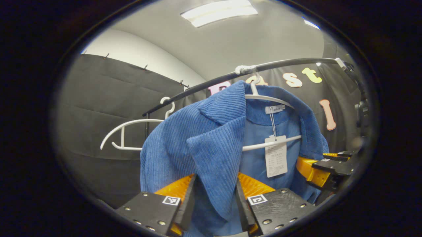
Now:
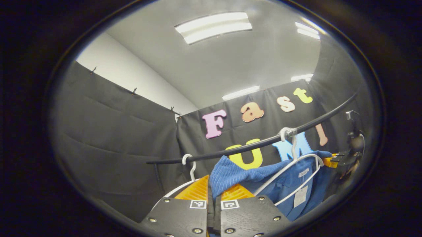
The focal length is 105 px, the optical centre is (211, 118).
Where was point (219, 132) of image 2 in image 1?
hidden
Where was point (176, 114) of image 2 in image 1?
[185, 87]
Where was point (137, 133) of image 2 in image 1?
[145, 102]
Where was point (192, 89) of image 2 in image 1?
[204, 65]
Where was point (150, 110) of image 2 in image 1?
[160, 82]
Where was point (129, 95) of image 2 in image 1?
[140, 71]
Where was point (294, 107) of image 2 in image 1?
[301, 84]
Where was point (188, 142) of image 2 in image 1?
hidden
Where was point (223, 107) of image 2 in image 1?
[228, 79]
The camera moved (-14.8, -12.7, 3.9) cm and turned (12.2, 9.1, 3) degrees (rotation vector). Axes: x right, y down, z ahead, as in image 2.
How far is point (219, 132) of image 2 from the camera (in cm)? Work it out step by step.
In image 1: hidden, so can't triangulate
Estimated depth ≈ 110.7 cm
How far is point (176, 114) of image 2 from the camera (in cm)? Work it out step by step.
In image 1: (185, 87)
Lens distortion: too large to triangulate
Estimated depth ≈ 151.5 cm
